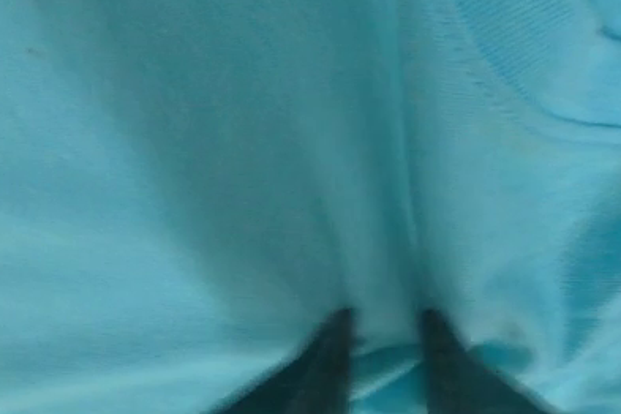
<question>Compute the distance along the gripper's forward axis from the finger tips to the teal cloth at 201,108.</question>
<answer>0.016 metres</answer>
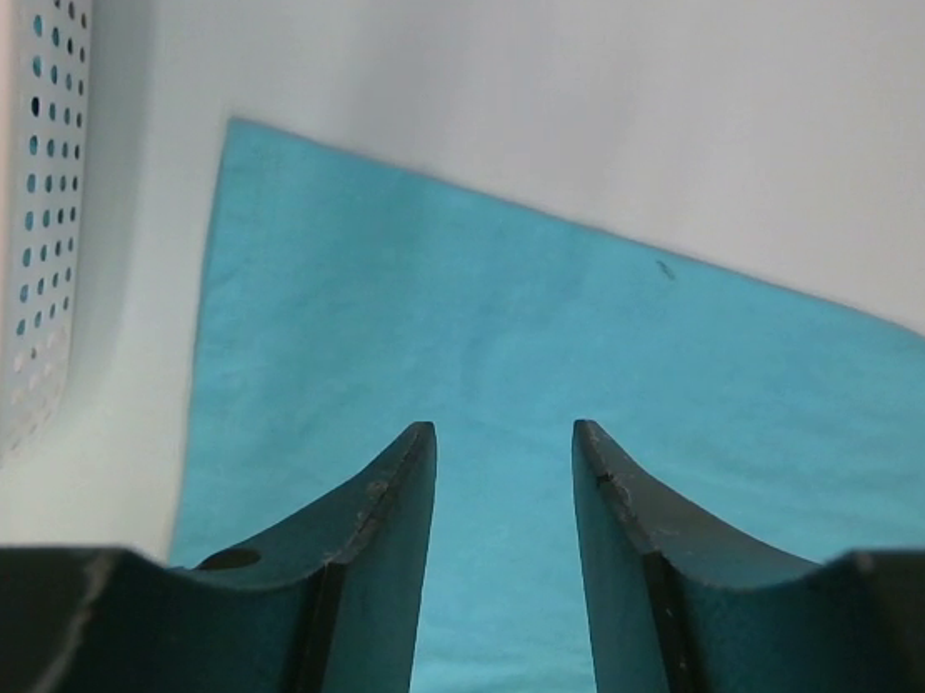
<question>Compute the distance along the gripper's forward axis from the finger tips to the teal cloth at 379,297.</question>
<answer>0.109 metres</answer>
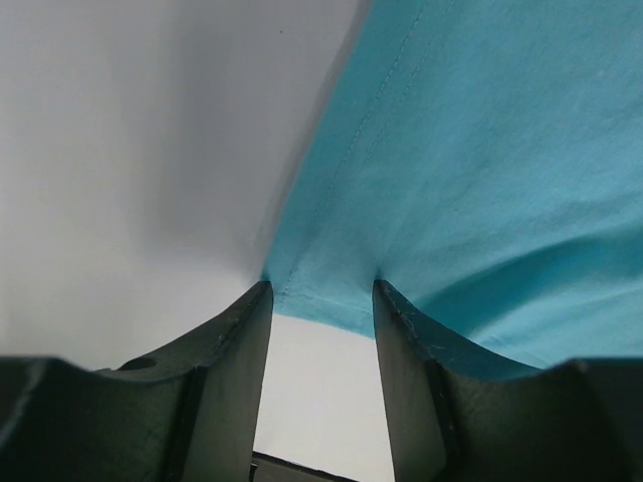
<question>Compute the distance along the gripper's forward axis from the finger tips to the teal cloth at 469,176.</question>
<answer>0.012 metres</answer>
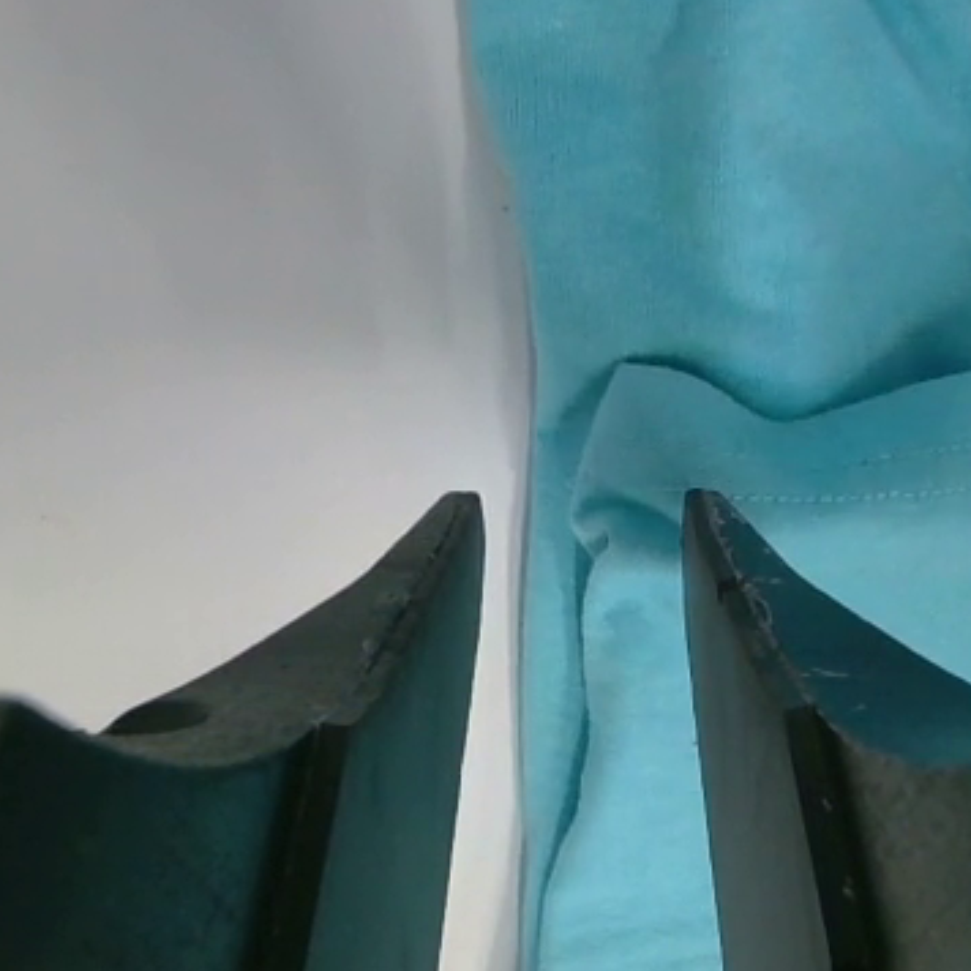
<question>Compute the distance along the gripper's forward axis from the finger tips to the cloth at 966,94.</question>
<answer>0.052 metres</answer>
